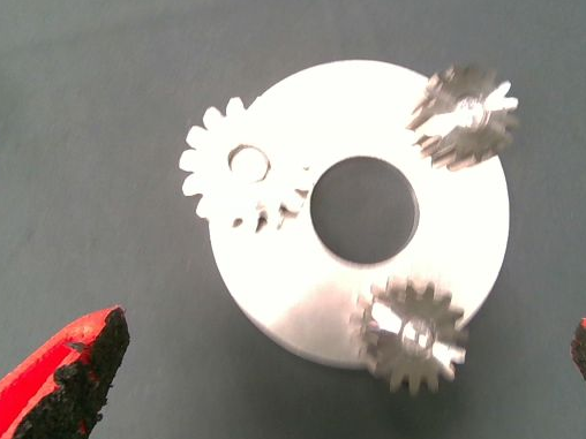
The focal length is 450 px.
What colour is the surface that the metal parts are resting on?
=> Dark grey
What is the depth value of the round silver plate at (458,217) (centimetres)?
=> approximately 20.8 cm
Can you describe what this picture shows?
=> A shiny round metal plate with a hole in its centre and three toothed metal gears around it sits on a plain surface, with parts of the gripper's fingers at the lower edges.
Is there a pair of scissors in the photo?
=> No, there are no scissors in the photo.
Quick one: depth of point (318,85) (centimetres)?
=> approximately 20.9 cm
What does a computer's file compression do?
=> It reduces the amount of space a file takes up in storage.
